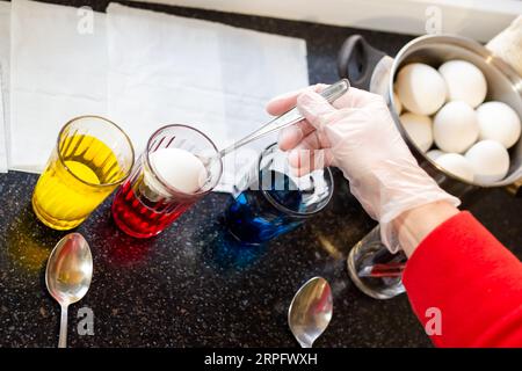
From where the picture was taken, the clear drinking glass near (x=81, y=171) is about 885 millimeters away.
Relative to the glass of red dye near (x=154, y=191), the white paper towel near (x=195, y=75) is further back by 184 millimeters.
Weighing the white latex glove near (x=360, y=153) against the surface at (x=398, y=26) for camera distance, the nearer is the white latex glove near (x=360, y=153).
When the surface at (x=164, y=108) and the metal spoon near (x=69, y=275) are compared by distance to the camera, the closer is the metal spoon near (x=69, y=275).
